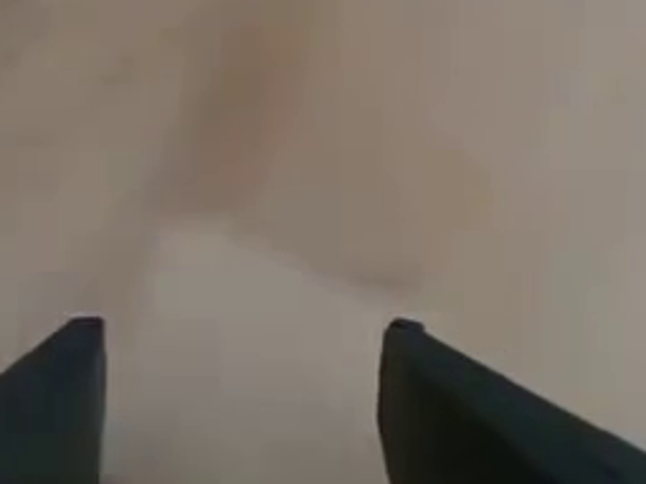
How far off is the spot at pixel <583, 112> from whoever took this picture?
Around 16.1 cm
Depth estimate for the spot at pixel <594, 100>, please.
Around 16.2 cm
Is the spot at pixel <59, 356> farther from the camera than the spot at pixel <606, 178>, or is it the other way around?
The spot at pixel <606, 178>
If you stretched a string from the spot at pixel <530, 138> straight to the spot at pixel <59, 356>, how long would it be?
Around 10.0 cm
Which is farther away in this picture, the spot at pixel <563, 148> or the spot at pixel <520, 391>?
The spot at pixel <563, 148>
How far back from the lens is the spot at pixel <530, 138>?
Around 15.6 cm
